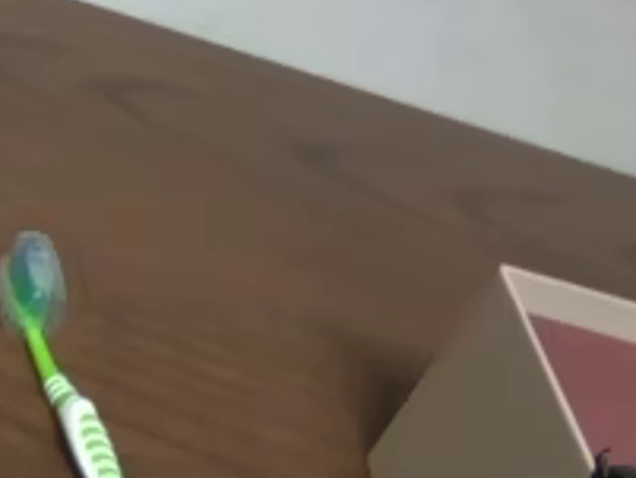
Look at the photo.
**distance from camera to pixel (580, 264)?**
23.1in

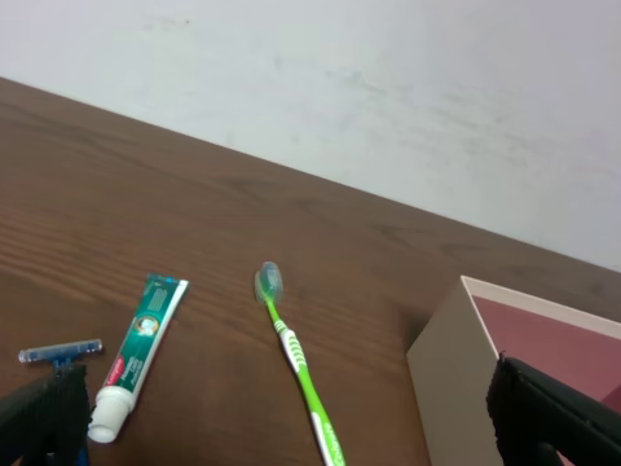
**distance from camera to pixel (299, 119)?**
23.1in

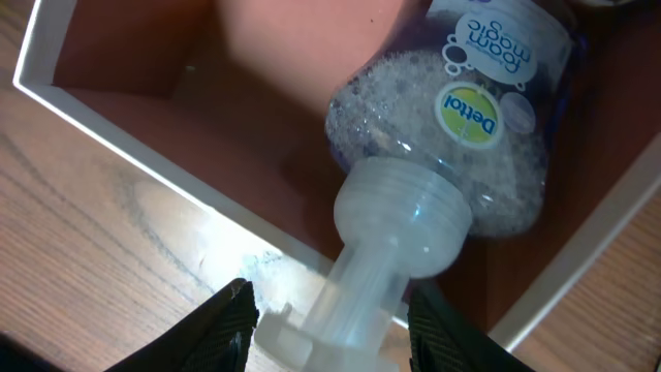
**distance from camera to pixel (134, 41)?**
5.8in

